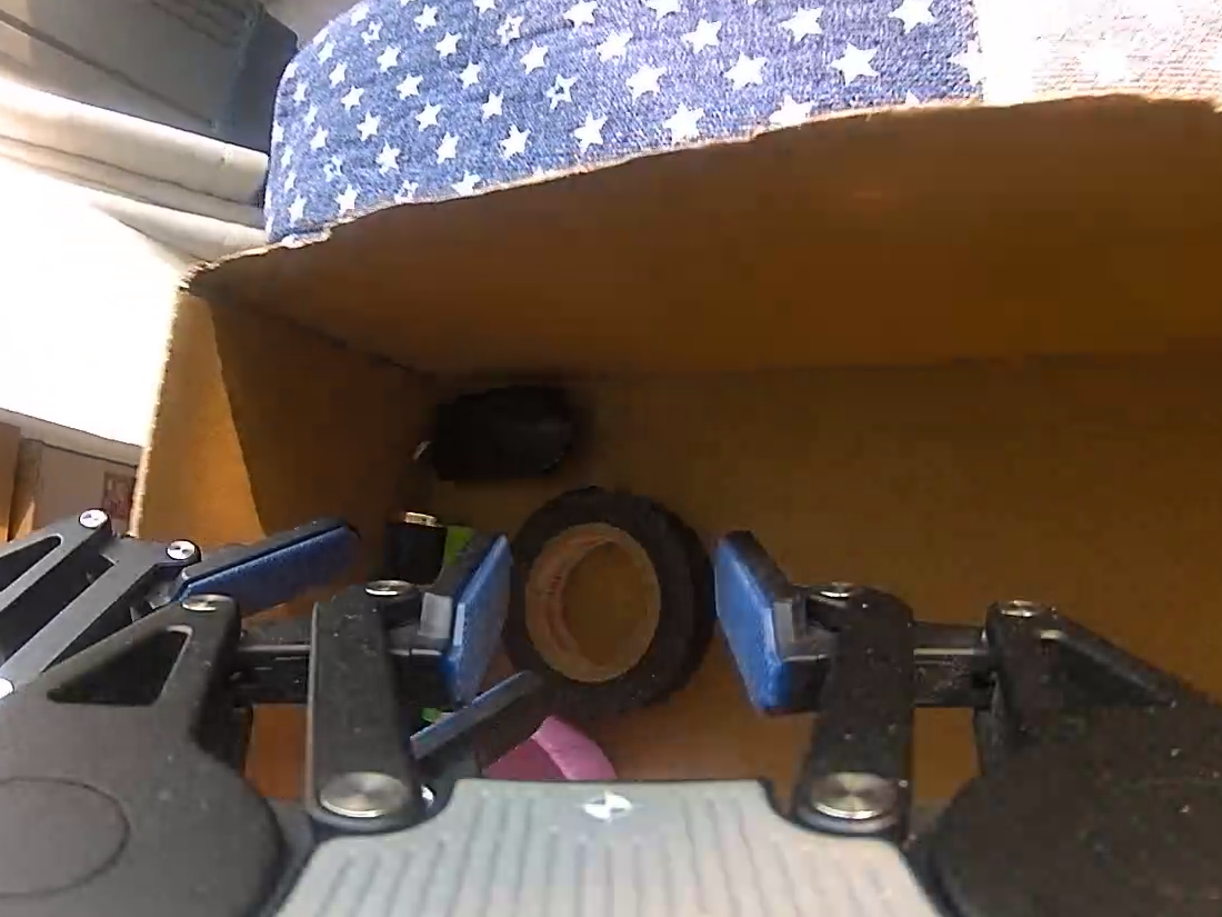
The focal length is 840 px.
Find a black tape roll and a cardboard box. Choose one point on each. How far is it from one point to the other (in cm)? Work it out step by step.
Black tape roll: at (637, 667), depth ~ 22.6 cm
Cardboard box: at (1093, 356), depth ~ 19.1 cm
Difference across the image ~ 14.7 cm
Depth difference = 22.6 - 19.1 = 3.5 cm
Straight-line distance = sqrt(difference across the image**2 + depth difference**2) = sqrt(14.7**2 + 3.5**2) = 15.1 cm
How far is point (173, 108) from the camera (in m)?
1.186
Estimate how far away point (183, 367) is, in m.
0.222
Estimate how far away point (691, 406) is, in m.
0.254
